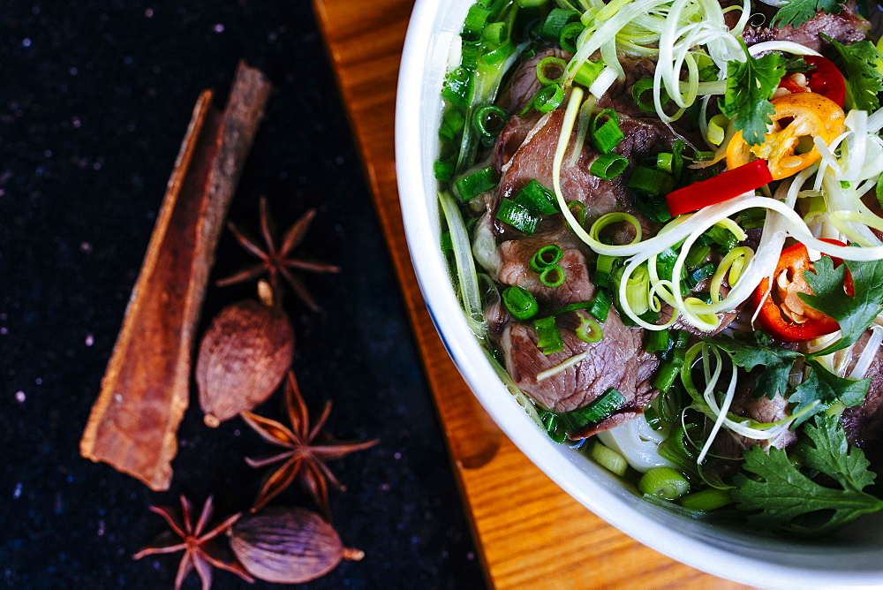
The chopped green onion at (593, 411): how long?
Roughly 0.016 metres.
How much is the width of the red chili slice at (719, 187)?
About 0.006 metres, judging by the image.
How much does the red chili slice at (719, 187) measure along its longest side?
around 0.024 metres
